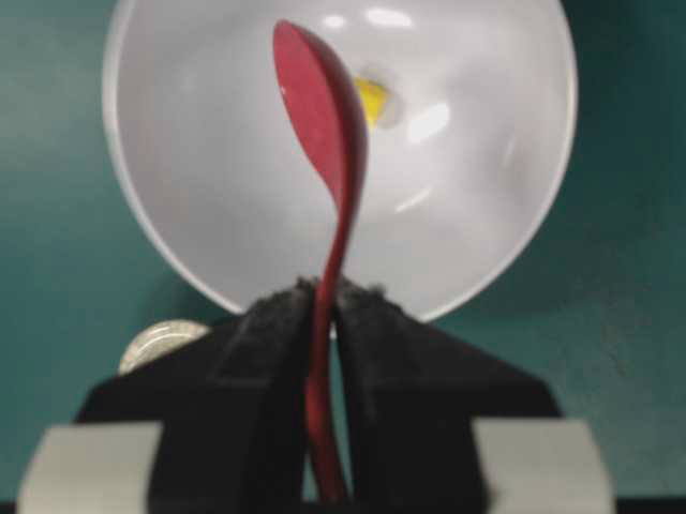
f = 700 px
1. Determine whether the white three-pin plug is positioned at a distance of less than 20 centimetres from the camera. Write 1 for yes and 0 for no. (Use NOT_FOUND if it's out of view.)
NOT_FOUND
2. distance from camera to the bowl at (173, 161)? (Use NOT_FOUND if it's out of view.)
About 26.0 centimetres
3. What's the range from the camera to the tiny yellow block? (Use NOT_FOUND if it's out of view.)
About 26.9 centimetres
